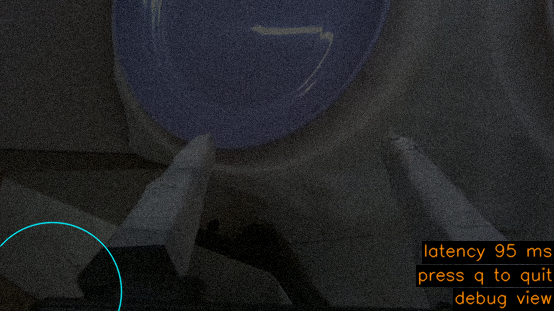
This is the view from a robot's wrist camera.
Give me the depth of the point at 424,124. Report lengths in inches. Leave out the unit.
6.5

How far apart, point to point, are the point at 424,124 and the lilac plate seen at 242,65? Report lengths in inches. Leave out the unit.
4.9

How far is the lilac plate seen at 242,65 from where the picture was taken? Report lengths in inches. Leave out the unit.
7.7

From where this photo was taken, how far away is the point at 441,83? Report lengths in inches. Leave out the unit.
6.1

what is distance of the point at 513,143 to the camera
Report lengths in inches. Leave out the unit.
5.4

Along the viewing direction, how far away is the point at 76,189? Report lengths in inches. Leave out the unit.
40.8

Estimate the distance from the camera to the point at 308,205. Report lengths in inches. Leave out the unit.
8.3

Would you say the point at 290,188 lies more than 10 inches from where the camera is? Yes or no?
no

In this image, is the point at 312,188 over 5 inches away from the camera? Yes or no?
yes

